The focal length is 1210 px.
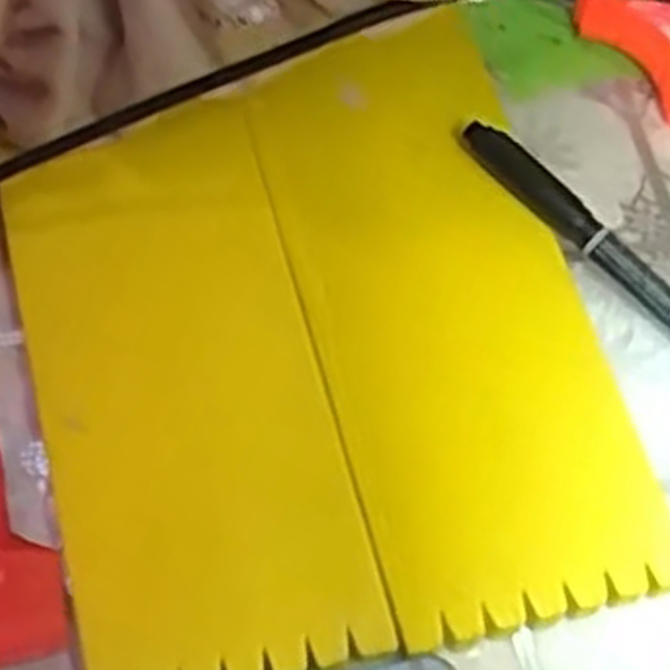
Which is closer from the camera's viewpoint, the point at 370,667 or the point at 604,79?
the point at 370,667

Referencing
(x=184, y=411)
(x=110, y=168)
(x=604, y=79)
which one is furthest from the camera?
(x=604, y=79)

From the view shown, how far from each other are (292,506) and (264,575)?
0.068 feet

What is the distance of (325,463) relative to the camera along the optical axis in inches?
13.07

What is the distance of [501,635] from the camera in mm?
318

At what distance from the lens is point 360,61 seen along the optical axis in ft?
1.329

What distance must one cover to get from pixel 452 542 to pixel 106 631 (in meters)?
0.094

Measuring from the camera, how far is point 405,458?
0.332 m

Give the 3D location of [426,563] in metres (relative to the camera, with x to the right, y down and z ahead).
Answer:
(0.024, 0.061, 0.320)

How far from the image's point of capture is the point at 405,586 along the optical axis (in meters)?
0.318

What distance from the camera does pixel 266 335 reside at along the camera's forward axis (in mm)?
352

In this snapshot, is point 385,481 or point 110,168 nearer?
point 385,481

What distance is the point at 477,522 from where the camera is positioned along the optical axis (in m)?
0.324

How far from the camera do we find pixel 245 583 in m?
0.315

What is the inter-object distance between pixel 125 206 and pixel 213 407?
7.5cm

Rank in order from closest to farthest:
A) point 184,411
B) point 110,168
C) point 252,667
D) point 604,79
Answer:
point 252,667, point 184,411, point 110,168, point 604,79

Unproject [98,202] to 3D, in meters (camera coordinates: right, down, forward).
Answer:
(-0.073, -0.041, 0.374)

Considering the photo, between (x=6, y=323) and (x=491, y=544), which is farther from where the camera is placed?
(x=6, y=323)

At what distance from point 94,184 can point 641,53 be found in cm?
19.1

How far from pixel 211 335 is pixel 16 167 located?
8.2 cm

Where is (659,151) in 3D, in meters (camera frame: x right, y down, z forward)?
(0.109, -0.061, 0.418)

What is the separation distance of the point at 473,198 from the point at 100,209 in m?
0.115

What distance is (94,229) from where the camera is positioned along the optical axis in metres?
0.369
